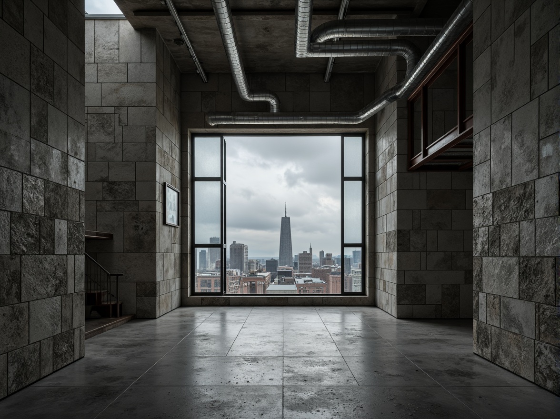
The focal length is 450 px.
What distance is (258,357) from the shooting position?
16.4ft

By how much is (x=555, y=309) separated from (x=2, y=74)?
4935mm

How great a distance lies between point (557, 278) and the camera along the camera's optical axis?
141 inches

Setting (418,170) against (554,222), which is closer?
(554,222)

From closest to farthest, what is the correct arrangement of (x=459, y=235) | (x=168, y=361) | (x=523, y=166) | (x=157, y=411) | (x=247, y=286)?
(x=157, y=411) < (x=523, y=166) < (x=168, y=361) < (x=459, y=235) < (x=247, y=286)

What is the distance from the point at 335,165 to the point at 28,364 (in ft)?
27.1

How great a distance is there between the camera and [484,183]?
494 cm

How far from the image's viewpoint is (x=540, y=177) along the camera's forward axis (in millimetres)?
3846

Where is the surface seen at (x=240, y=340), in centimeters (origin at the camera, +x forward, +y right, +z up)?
(605, -53, -176)

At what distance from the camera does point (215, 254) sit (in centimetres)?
1095

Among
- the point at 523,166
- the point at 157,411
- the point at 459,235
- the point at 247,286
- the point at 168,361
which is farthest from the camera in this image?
the point at 247,286

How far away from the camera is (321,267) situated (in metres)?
11.1

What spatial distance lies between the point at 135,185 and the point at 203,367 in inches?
180

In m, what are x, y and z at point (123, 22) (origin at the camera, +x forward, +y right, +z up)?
(8.51, -2.97, 3.54)

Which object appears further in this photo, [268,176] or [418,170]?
[268,176]

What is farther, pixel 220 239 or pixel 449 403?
pixel 220 239

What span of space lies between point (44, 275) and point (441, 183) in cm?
658

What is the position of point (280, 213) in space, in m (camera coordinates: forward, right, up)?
(11.52, 0.02, -0.09)

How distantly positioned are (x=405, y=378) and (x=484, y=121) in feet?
9.44

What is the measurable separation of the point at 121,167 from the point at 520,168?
661cm

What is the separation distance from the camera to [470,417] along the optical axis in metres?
3.24

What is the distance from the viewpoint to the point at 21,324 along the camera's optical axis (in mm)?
3920

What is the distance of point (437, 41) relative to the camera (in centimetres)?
616
